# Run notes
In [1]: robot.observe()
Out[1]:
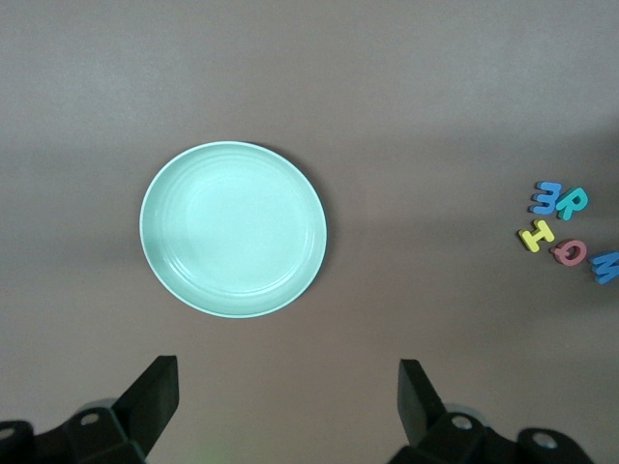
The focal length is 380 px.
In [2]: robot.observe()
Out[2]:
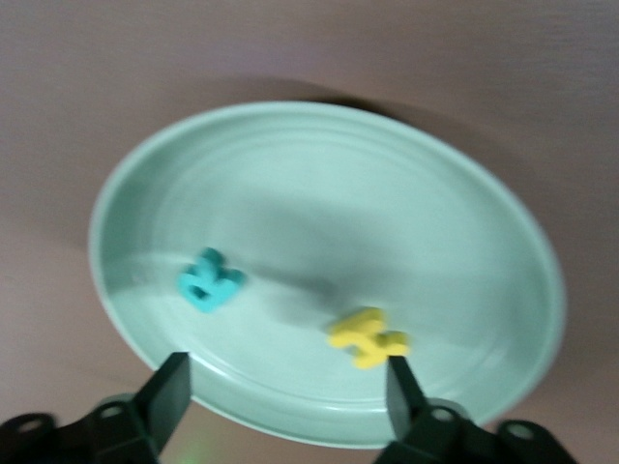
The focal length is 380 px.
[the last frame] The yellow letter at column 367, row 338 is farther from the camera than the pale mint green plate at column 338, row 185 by 3.1 cm.
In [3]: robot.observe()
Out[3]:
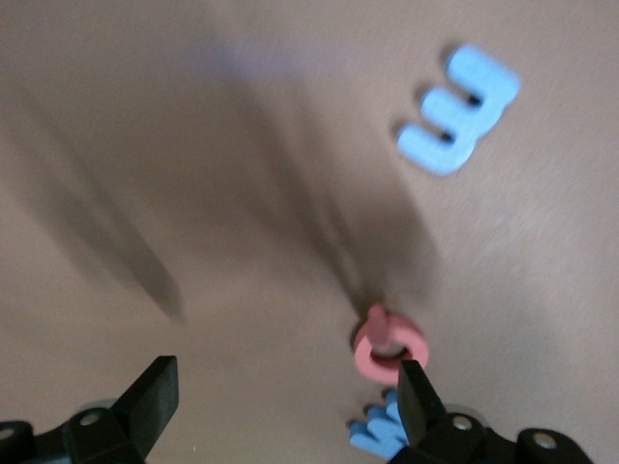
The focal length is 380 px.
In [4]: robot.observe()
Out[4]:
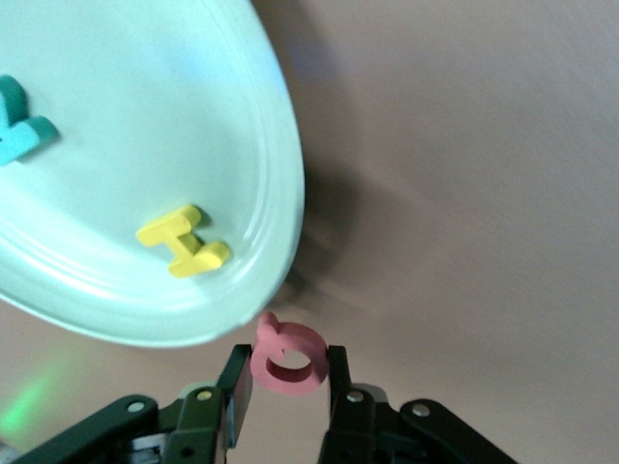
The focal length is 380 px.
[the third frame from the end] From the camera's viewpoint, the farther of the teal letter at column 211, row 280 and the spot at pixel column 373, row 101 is the teal letter at column 211, row 280.
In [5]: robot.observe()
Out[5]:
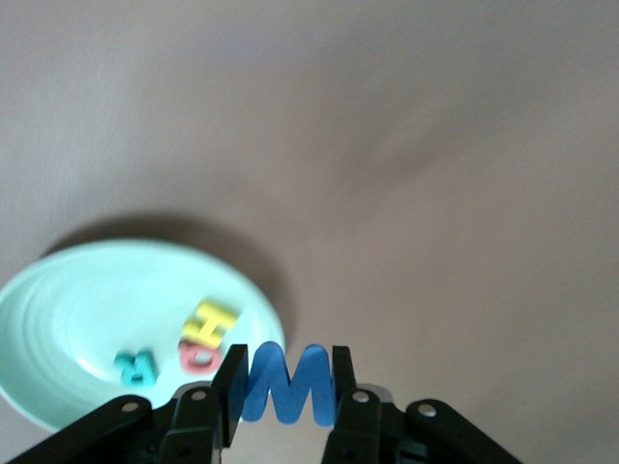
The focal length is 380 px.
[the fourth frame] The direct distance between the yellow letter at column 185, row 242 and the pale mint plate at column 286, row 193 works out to 5.3 cm.
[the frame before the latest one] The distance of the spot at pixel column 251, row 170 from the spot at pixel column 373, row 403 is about 9.1 cm.
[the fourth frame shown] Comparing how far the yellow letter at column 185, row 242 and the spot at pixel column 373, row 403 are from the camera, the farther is the yellow letter at column 185, row 242.
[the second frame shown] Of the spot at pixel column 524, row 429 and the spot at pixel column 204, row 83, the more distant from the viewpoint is the spot at pixel column 204, row 83.
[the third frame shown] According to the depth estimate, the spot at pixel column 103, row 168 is 14.9 cm from the camera.
